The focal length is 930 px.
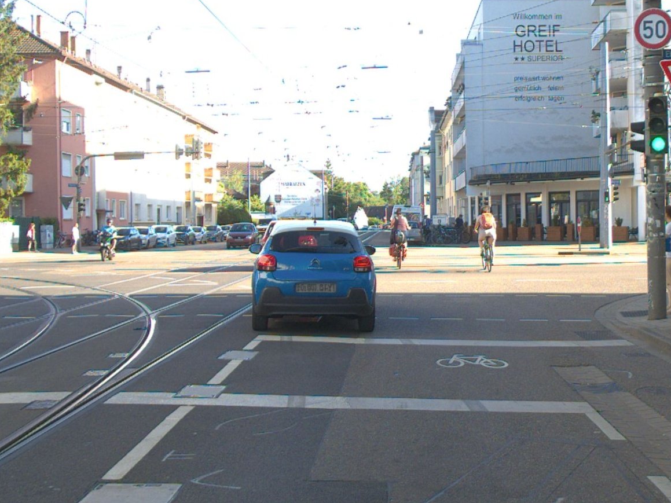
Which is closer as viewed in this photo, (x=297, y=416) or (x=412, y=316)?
(x=297, y=416)

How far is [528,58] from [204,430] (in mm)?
59744

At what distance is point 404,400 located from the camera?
8258 mm

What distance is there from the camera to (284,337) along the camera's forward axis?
1242cm

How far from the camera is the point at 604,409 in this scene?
7.89 m

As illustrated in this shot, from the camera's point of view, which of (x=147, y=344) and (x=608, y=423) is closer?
(x=608, y=423)

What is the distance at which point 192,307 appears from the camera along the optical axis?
16.9 metres

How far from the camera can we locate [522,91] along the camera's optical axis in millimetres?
63426

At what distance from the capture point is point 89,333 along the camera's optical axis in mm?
13407

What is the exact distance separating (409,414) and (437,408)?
0.46m

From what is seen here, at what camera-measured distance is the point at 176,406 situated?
314 inches

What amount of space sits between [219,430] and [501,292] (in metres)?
13.2

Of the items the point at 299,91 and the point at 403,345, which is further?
the point at 299,91

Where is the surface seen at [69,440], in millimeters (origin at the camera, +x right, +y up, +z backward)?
(-1855, -1261, -6837)

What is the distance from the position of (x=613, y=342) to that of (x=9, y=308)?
37.3 feet

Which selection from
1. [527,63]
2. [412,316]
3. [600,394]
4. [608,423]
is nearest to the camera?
[608,423]

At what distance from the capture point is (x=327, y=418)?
754 centimetres

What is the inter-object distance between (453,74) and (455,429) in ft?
233

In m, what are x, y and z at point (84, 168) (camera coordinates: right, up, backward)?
(-17.48, 5.56, -67.18)

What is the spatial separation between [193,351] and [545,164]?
5507 centimetres

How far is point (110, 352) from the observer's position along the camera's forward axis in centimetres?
1132

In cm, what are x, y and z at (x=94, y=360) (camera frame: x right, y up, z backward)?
(-263, -114, -1060)

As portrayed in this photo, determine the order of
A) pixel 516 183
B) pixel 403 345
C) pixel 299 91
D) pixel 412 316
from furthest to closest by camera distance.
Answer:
pixel 516 183 → pixel 299 91 → pixel 412 316 → pixel 403 345
